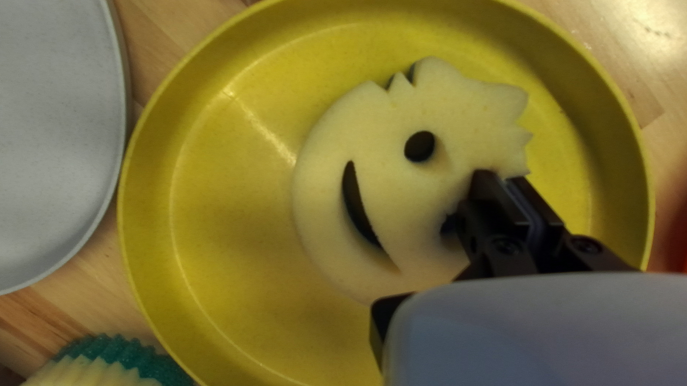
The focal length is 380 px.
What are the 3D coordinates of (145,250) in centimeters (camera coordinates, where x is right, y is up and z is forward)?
(-10.4, -2.6, 19.9)

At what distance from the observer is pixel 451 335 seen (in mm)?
69

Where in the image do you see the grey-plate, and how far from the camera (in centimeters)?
[49,143], 19.4 centimeters

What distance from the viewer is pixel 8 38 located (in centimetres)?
17.6

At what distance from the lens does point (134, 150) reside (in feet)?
0.560

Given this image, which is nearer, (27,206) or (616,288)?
(616,288)

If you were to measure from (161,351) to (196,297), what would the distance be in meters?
0.055

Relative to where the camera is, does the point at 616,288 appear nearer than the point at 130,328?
Yes

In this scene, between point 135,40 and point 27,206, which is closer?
point 135,40

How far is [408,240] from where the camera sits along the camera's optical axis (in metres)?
0.165

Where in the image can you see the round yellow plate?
(229, 178)

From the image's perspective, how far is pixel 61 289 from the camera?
232 millimetres

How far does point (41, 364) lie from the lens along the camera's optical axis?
25.4 centimetres

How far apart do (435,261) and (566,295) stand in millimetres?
92

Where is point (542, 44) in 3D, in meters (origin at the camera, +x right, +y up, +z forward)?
(0.080, 0.063, 0.154)

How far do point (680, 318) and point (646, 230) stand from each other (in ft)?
0.413

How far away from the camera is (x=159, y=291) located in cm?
20.8

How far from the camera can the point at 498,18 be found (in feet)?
0.493

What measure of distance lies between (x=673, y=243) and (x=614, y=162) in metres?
0.070
